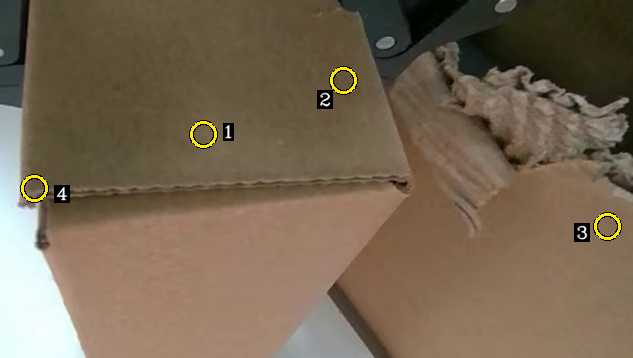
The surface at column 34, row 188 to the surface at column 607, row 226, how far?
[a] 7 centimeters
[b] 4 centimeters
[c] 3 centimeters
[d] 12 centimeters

d

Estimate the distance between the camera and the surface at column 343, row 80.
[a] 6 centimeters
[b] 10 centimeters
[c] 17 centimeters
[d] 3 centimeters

b

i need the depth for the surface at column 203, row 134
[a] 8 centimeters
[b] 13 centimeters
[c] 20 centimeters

a

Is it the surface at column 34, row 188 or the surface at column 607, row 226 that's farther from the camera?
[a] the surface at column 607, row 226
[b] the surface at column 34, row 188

a

